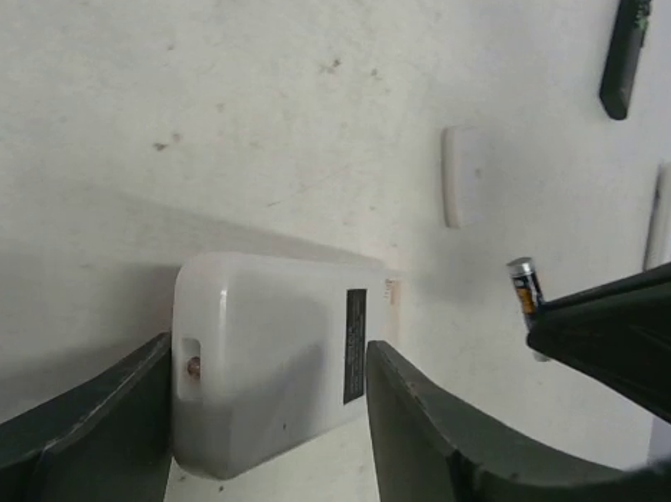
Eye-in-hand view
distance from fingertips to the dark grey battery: 12 centimeters
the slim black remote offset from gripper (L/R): 25 centimeters right
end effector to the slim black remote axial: 34 centimeters
